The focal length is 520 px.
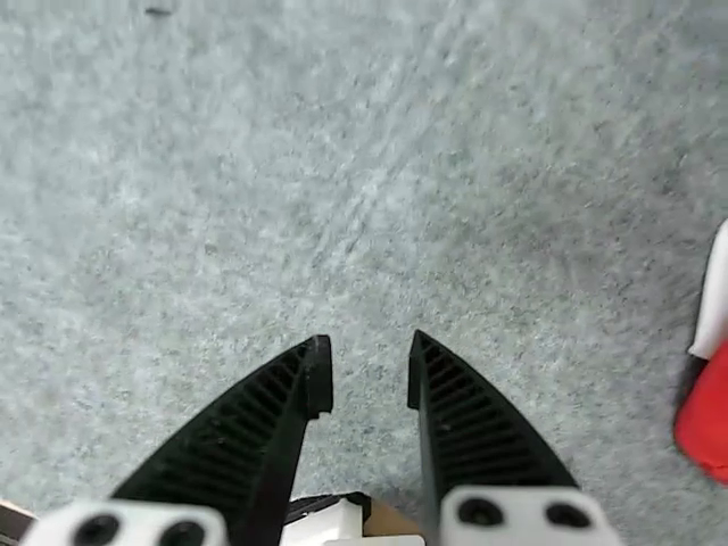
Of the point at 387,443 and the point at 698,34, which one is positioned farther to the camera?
the point at 387,443

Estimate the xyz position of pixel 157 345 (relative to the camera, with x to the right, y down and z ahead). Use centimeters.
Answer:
(-6.9, 2.8, 18.5)

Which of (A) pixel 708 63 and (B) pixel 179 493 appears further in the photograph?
(A) pixel 708 63

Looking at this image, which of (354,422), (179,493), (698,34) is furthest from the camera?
(354,422)

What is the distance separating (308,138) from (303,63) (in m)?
0.021

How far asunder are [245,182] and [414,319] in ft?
0.238

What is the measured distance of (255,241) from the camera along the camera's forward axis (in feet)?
0.552

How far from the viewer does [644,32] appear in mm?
146

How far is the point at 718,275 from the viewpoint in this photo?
0.167m

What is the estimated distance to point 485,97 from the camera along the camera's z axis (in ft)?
0.499

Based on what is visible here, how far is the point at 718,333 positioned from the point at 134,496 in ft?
0.590

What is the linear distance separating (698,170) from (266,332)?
0.485 feet

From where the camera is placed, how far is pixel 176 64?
148mm

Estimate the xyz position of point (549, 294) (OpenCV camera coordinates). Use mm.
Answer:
(67, 9, 173)

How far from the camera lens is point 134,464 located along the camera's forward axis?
0.211m

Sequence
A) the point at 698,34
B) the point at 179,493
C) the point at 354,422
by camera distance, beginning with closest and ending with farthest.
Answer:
the point at 179,493
the point at 698,34
the point at 354,422

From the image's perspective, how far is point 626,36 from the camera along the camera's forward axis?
0.146 m

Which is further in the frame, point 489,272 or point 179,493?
point 489,272

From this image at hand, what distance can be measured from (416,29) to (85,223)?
11.9 centimetres

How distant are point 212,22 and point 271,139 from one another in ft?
0.114

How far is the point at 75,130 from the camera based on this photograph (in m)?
0.156

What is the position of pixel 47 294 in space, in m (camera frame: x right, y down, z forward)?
(-0.105, 0.009, 0.180)

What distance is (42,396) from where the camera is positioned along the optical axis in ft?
0.655
